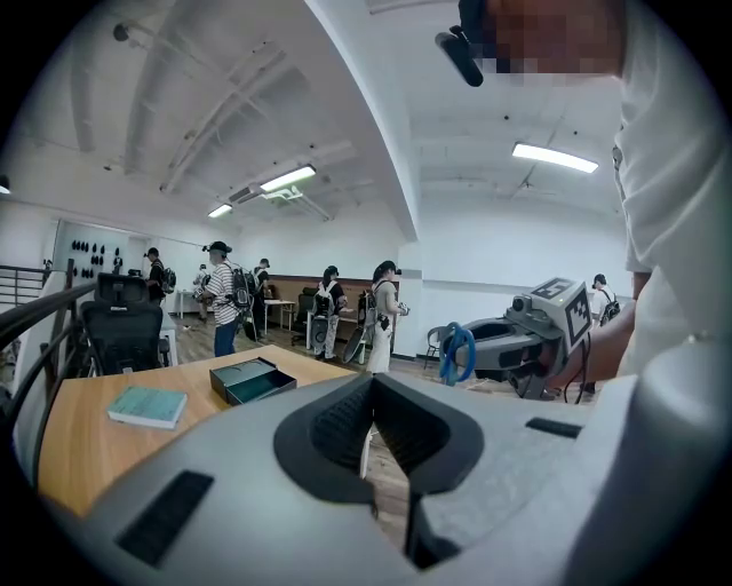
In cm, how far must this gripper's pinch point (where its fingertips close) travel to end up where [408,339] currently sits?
306.5

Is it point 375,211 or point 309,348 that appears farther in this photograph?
point 375,211

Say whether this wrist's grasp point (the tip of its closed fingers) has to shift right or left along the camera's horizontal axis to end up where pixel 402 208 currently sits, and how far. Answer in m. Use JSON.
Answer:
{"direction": "right", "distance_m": 0.372}

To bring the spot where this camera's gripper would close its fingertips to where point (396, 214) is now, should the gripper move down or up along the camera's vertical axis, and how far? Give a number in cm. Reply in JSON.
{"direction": "up", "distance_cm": 96.1}

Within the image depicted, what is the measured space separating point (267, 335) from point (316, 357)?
1.54 metres

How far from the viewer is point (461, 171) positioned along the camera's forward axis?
228.8 centimetres

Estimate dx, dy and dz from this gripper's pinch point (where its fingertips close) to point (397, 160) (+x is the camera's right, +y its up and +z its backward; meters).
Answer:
(0.230, 1.109, -1.107)

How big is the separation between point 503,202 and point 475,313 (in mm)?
2100

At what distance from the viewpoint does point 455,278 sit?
2.80 metres

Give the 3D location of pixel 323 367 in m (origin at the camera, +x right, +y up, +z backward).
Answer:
(-0.246, -0.429, -0.874)

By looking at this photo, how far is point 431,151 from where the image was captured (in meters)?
2.04

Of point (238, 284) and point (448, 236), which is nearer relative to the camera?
point (238, 284)

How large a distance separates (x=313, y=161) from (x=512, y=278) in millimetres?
3887

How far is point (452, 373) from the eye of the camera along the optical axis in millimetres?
167

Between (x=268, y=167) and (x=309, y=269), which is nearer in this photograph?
(x=268, y=167)

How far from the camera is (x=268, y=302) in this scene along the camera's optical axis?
3.53 metres

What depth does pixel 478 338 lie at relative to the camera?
20.8 cm

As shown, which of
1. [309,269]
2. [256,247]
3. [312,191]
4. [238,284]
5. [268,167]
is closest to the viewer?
[238,284]

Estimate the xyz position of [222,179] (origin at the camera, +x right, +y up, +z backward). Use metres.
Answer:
(-3.295, 2.490, -2.800)

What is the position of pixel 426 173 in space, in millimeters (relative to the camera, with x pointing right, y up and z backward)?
(973, 1962, -2522)

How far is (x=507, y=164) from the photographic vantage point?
184.7 cm

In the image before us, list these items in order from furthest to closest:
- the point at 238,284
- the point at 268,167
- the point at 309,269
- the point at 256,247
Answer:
the point at 256,247
the point at 309,269
the point at 268,167
the point at 238,284

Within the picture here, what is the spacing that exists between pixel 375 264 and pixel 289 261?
7.519 ft

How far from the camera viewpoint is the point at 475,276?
105.35 inches

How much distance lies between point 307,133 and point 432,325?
3.75m

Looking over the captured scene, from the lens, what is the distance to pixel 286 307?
419.7 cm

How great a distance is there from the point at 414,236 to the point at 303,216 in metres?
2.96
